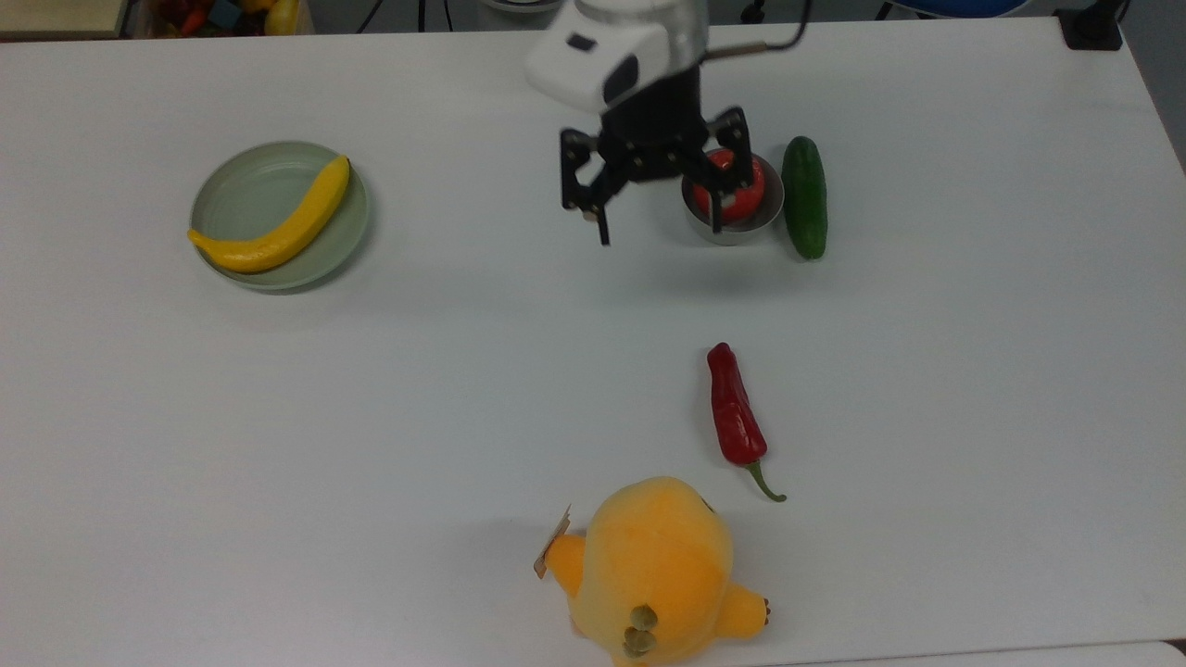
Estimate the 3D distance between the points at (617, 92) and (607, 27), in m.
0.040
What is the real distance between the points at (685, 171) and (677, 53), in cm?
11.3
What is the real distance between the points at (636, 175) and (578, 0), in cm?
14.8
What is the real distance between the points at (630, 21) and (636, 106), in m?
0.065
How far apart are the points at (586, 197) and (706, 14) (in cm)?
17.5
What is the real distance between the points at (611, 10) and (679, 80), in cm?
7.2
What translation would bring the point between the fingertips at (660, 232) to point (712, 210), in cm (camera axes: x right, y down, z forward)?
4.1, -1.5, -1.9
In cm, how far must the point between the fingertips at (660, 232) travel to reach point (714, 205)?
5.6
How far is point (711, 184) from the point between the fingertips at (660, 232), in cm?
6.8
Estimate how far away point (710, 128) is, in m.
0.616
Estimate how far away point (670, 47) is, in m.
0.528
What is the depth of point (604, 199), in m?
0.653
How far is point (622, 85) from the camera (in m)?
0.521
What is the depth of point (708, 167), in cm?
64.4
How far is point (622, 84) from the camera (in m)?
0.521
